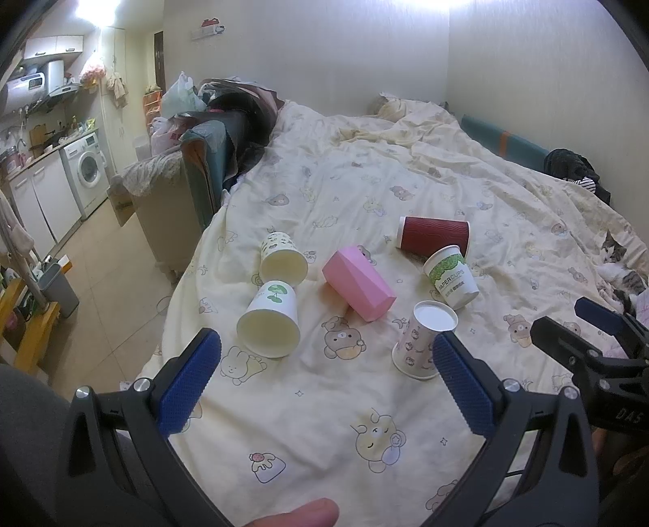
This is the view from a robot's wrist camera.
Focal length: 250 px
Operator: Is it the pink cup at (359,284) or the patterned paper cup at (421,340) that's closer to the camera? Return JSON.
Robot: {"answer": "patterned paper cup"}
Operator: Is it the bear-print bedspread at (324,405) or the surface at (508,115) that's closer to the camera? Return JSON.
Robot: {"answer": "bear-print bedspread at (324,405)"}
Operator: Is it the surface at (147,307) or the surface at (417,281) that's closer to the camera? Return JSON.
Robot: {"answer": "surface at (417,281)"}
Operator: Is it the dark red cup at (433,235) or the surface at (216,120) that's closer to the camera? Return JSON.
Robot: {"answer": "dark red cup at (433,235)"}
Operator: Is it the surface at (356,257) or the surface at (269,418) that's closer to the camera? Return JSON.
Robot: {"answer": "surface at (269,418)"}
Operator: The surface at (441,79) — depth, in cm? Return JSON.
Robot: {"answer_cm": 139.6}
